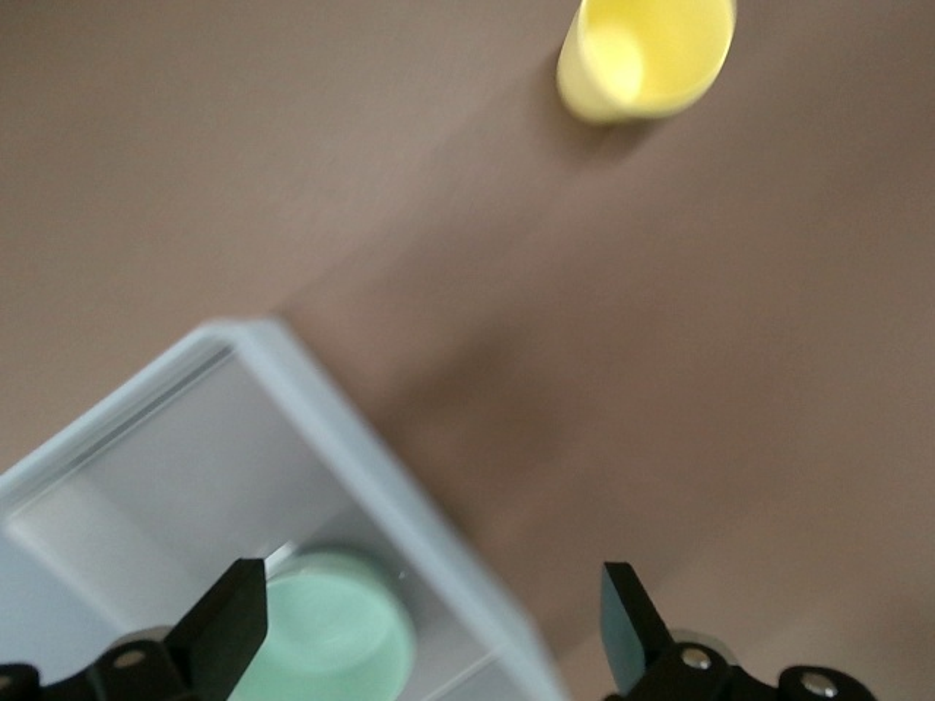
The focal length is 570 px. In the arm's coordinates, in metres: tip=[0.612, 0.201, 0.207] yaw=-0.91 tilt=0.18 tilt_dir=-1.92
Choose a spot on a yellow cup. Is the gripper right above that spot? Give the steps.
Yellow cup: at (637, 59)
Going straight down, the gripper lands at: (424, 377)
Offset right in the picture ≈ 0.133 m
Offset up in the picture ≈ 0.189 m
Picture right, in the arm's axes = (cos(yaw), sin(yaw)) = (cos(-0.91), sin(-0.91)) = (0.614, -0.790)
Picture up, in the arm's axes = (-sin(yaw), cos(yaw)) = (0.790, 0.614)
Move = offset right × picture right + offset up × picture up = 0.133 × (0.614, -0.790) + 0.189 × (0.790, 0.614) = (0.231, 0.011) m
New position = tip + move = (0.612, 0.201) + (0.231, 0.011) = (0.843, 0.212) m
Length of the move = √(0.231² + 0.011²) = 0.231 m
Lined up (within 0.02 m)? 0.231 ≥ 0.02, so no
